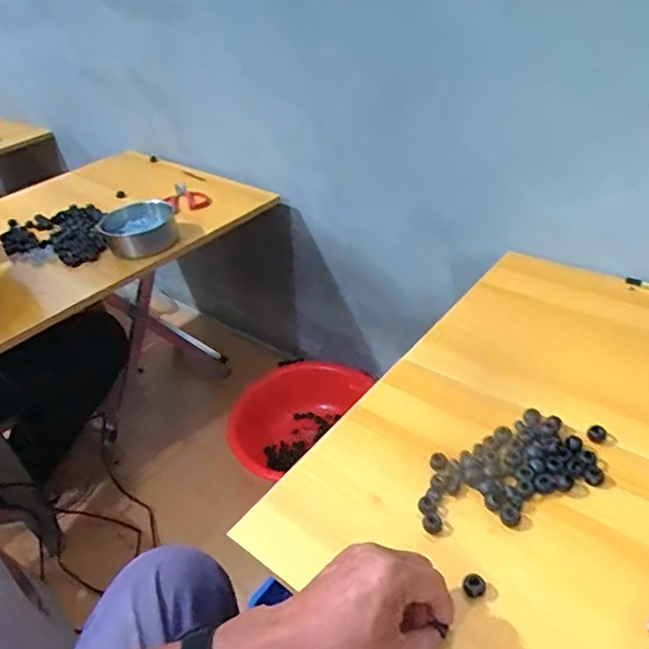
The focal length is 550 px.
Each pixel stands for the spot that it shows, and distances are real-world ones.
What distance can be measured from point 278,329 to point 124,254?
93.0 centimetres

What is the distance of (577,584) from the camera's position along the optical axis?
428mm

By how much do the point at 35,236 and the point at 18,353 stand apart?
29.4 centimetres

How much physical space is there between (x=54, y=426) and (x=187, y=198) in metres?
0.511

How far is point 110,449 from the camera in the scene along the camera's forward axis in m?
1.185

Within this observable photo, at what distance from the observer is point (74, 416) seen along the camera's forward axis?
3.446ft

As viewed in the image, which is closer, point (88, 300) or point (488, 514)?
point (488, 514)

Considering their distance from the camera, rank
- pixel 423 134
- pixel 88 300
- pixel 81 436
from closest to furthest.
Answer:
pixel 88 300
pixel 423 134
pixel 81 436

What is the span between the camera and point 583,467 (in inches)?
19.49

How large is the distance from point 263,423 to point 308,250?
1.276ft

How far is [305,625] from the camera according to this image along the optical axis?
0.346 meters

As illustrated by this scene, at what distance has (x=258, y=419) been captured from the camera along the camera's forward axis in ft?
3.751

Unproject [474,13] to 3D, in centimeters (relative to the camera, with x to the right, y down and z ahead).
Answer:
(21.7, -45.2, 79.3)

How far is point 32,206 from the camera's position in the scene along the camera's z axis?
116.3cm

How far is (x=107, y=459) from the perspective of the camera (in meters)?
1.190

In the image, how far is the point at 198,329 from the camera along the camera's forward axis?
5.607ft

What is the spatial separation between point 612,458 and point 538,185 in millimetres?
593

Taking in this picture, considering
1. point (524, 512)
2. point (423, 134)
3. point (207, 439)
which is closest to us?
point (524, 512)

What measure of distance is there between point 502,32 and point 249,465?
91.0 cm

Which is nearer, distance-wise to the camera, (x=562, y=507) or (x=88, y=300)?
(x=562, y=507)

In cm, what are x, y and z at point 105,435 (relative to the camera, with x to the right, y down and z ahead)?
(-46.4, 23.5, 115.5)

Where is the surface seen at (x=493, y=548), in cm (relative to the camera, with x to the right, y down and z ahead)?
(14.1, 18.7, 45.5)

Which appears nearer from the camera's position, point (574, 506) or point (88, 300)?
point (574, 506)
